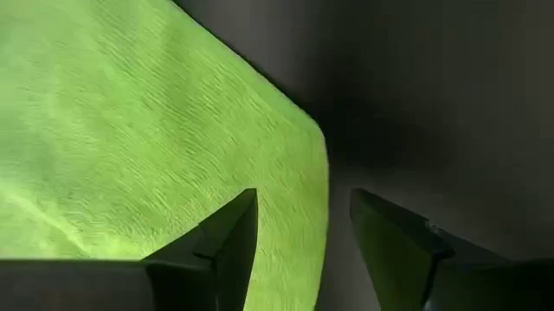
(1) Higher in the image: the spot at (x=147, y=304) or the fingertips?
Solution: the fingertips
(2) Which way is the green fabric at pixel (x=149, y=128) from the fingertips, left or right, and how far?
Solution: 7.3 cm left
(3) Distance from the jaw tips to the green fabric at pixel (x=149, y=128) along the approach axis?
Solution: 3.4 cm
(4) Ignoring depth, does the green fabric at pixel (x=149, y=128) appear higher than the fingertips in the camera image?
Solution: yes
